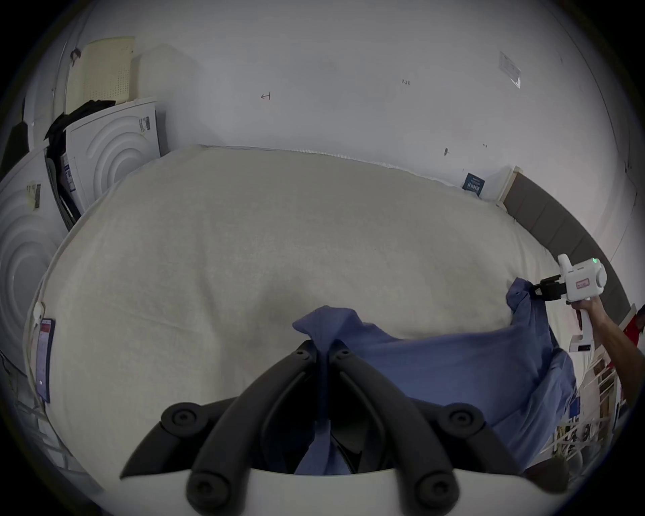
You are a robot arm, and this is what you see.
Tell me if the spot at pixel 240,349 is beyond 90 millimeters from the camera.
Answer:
yes
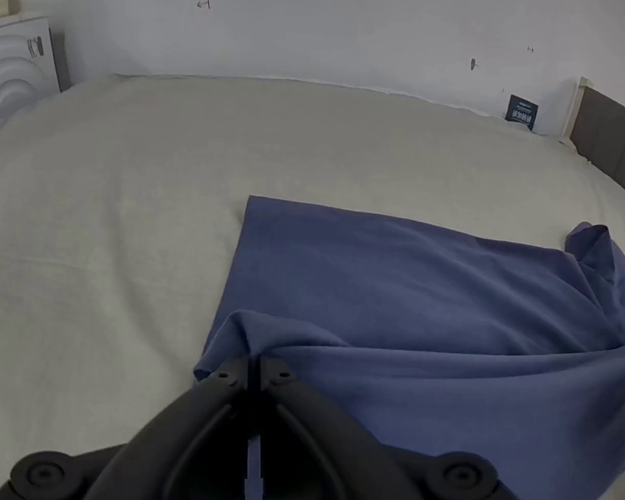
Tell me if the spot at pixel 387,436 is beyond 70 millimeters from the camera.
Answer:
yes
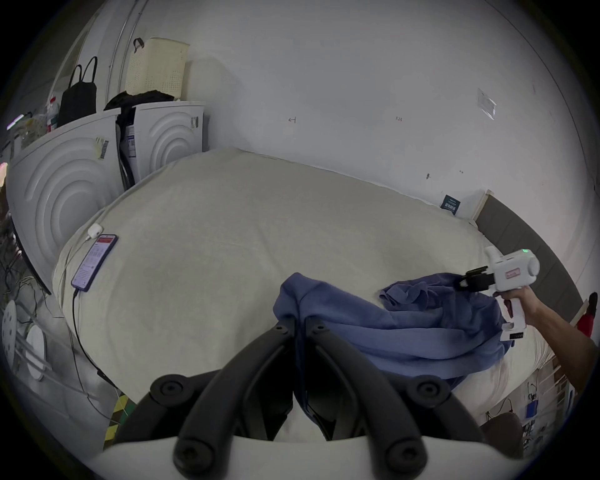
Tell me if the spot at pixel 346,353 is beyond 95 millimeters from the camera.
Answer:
no
